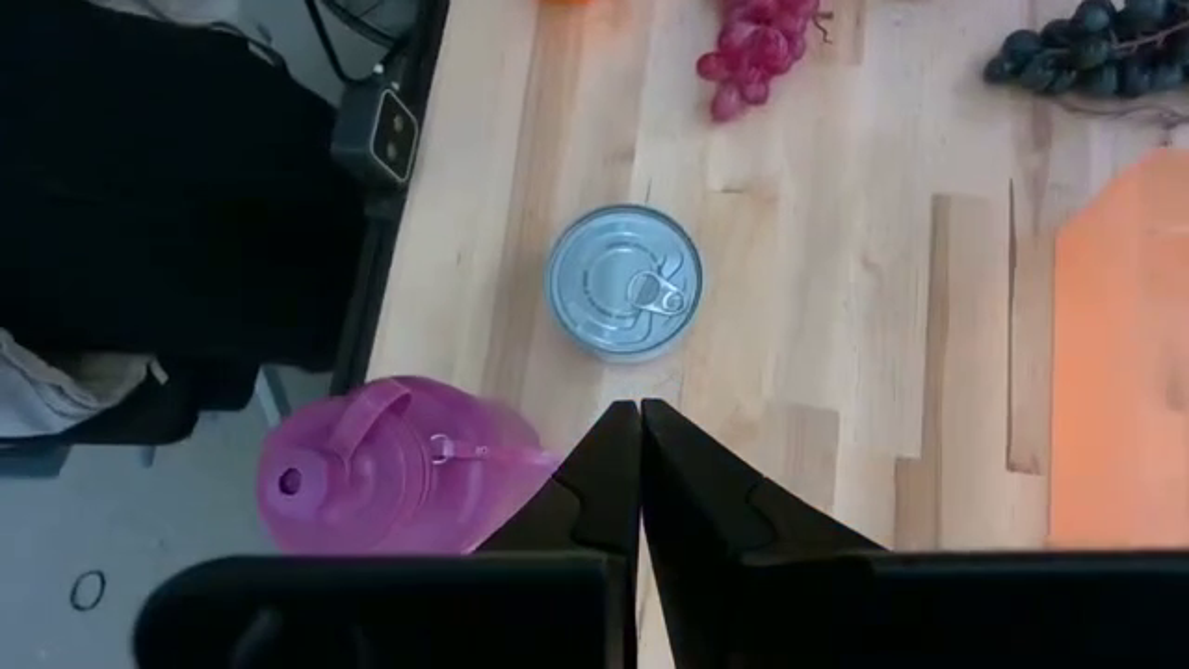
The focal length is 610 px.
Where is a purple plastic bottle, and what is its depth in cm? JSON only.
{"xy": [405, 463], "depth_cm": 17.5}
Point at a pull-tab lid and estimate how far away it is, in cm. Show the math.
Position in the image: (625, 262)
Edge pixels: (571, 334), (678, 227)
Size in pixels = sqrt((678 - 571)**2 + (334 - 227)**2) = 151 px
Actual size ~ 8.3 cm
Depth = focal length * actual size / size in pixels = 610 * 8.3 / 151 = 33.5 cm
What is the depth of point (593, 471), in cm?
7.8
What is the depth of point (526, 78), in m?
0.396
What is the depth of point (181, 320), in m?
0.565
